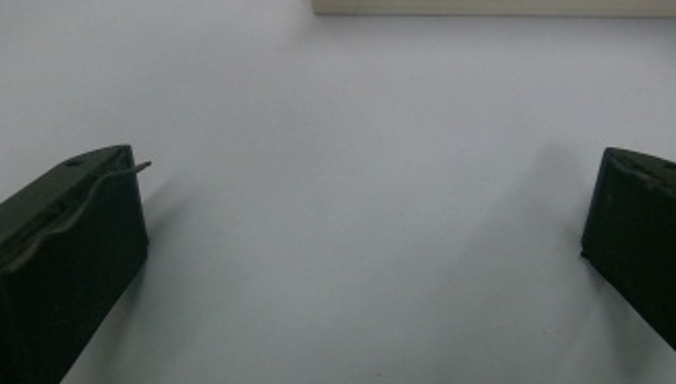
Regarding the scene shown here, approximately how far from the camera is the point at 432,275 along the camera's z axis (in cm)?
9.4

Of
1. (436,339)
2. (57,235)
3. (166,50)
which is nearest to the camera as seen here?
(57,235)

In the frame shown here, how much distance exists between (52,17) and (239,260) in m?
0.08

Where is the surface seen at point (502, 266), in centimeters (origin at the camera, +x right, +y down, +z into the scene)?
(3.5, 1.6, 9.5)

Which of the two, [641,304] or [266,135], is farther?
[266,135]

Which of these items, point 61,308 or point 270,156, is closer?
point 61,308

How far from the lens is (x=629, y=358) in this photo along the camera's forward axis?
0.08m

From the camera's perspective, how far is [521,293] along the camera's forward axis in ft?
0.31

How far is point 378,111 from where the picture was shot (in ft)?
0.35

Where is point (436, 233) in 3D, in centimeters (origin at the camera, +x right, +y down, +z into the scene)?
(2.1, 0.9, 9.7)

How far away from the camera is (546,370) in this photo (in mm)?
89

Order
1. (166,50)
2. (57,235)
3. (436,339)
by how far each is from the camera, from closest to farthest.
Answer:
(57,235)
(436,339)
(166,50)

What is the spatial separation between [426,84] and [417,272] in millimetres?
46

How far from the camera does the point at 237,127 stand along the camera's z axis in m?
0.10

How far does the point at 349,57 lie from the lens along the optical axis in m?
0.11

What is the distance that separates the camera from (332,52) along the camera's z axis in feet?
0.37

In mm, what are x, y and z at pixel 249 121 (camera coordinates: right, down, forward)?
(-21, -17, 105)

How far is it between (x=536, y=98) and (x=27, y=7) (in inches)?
5.27

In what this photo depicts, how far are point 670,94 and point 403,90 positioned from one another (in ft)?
0.22

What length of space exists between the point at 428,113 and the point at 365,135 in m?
0.02

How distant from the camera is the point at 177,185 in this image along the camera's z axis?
10.0cm

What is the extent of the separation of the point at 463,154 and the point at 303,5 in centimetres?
5.8
